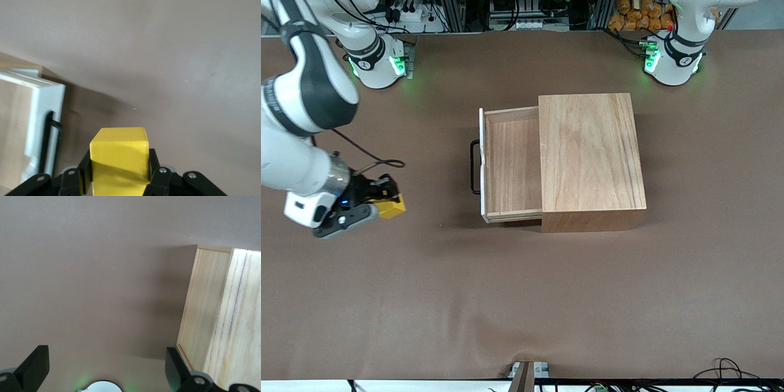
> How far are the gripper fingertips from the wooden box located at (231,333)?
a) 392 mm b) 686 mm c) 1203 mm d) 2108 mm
a
